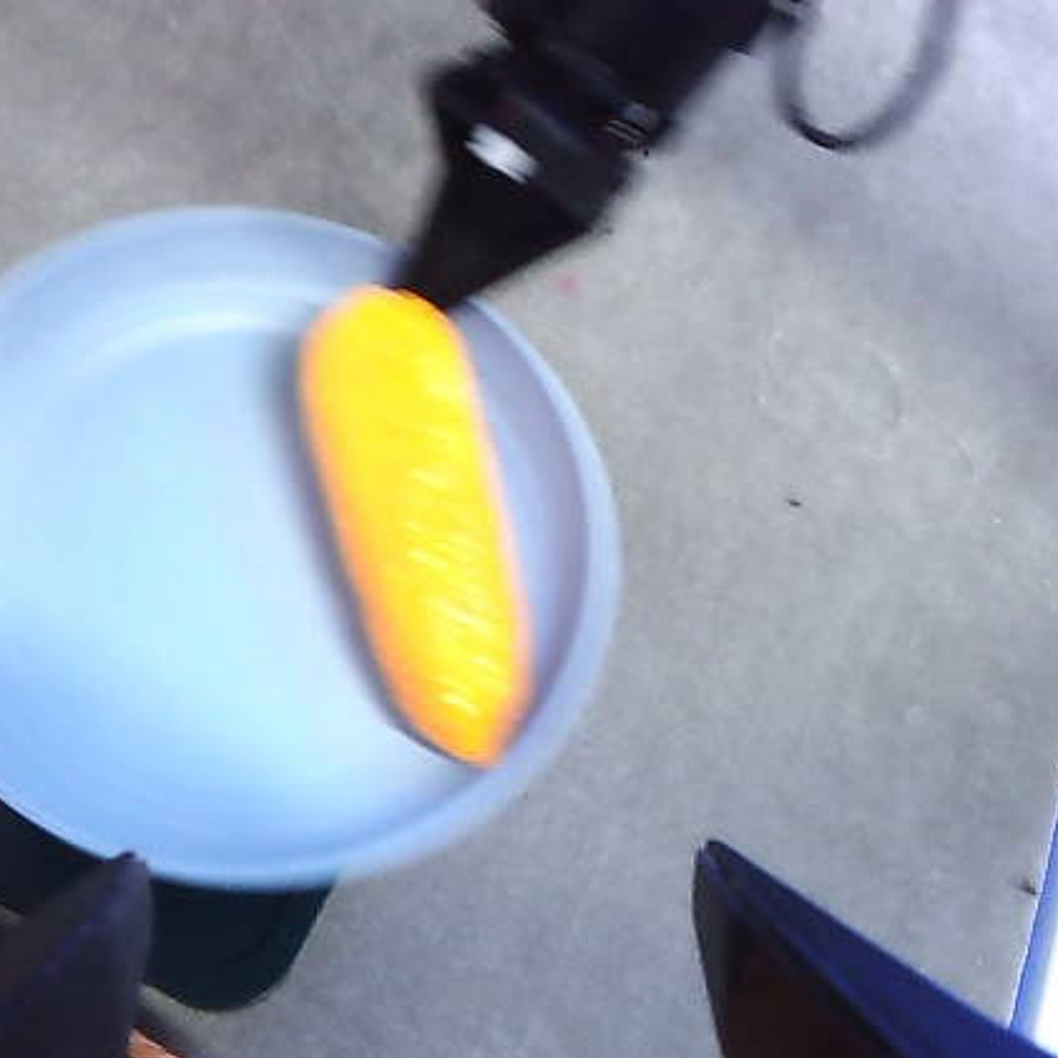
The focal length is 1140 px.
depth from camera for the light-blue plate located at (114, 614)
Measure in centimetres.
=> Somewhere near 32.1 cm.
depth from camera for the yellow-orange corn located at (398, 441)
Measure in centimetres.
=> Somewhere near 30.6 cm.
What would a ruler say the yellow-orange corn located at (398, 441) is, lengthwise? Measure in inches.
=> Estimated 5.5 in.
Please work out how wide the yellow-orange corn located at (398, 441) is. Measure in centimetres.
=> Around 4.8 cm across.
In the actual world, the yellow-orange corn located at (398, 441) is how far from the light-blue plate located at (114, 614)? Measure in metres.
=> That's roughly 0.094 m.
